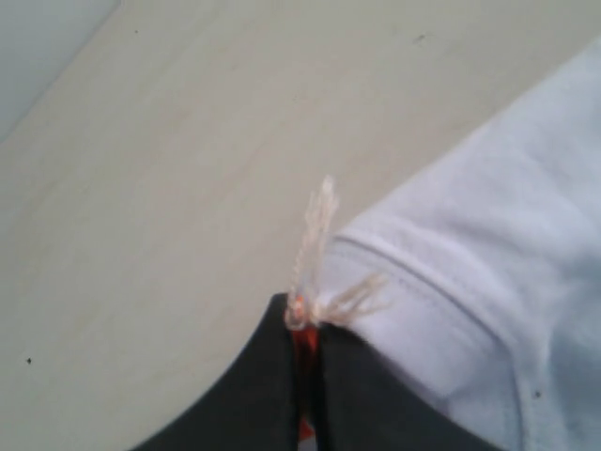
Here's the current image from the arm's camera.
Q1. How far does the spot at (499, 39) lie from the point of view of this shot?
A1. Estimated at 7.1 inches.

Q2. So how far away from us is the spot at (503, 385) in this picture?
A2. That's 5.6 inches.

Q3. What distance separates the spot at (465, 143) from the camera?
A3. It's roughly 6.8 inches from the lens.

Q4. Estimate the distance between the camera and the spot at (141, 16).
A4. That's 12.9 inches.

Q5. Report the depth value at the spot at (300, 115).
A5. Depth: 8.8 inches.

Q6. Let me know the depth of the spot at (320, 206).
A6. About 7.7 inches.

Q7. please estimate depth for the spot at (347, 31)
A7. Maybe 8.8 inches.

